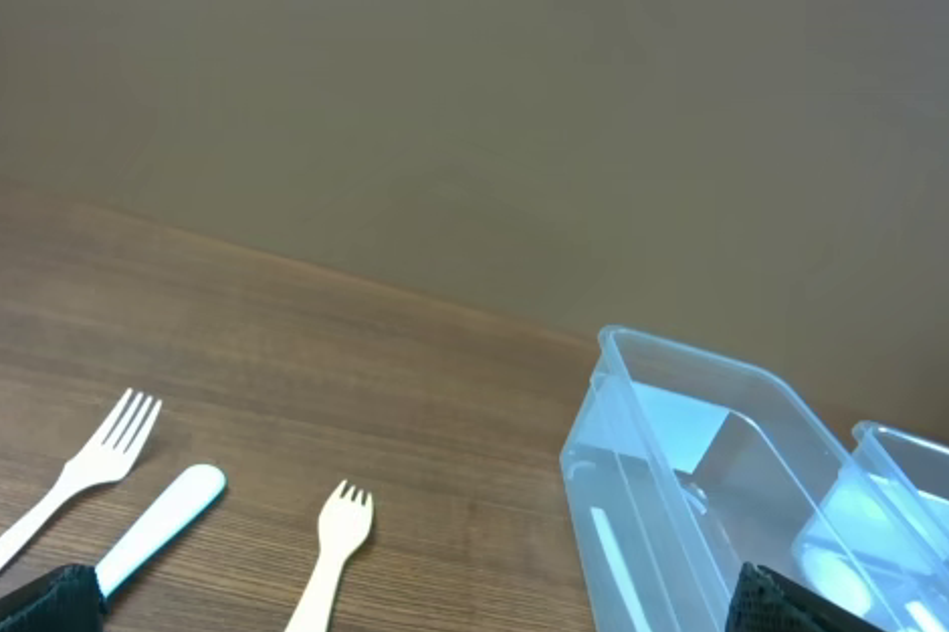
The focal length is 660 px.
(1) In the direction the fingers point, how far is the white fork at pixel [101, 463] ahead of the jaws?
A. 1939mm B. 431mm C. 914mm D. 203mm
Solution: D
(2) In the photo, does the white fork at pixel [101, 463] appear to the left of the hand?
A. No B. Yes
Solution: B
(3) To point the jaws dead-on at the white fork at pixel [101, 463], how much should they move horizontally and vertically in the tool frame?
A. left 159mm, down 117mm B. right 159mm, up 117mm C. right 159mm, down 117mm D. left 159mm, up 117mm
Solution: A
